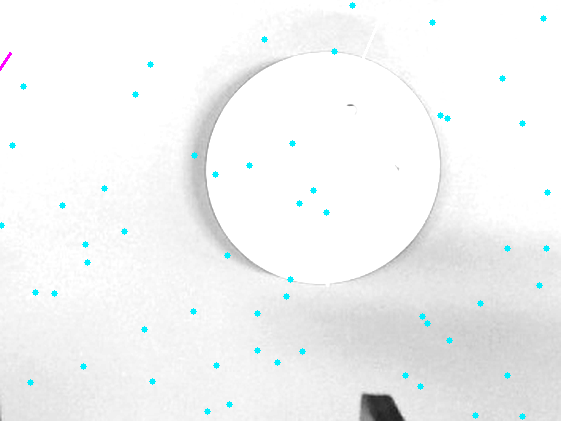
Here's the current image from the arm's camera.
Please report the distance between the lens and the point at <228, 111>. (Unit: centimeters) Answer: 51.6 centimetres
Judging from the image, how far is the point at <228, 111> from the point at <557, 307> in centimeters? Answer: 35.6 centimetres
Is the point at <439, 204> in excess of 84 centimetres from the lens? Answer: nope
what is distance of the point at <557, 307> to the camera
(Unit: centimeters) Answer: 59.7 centimetres
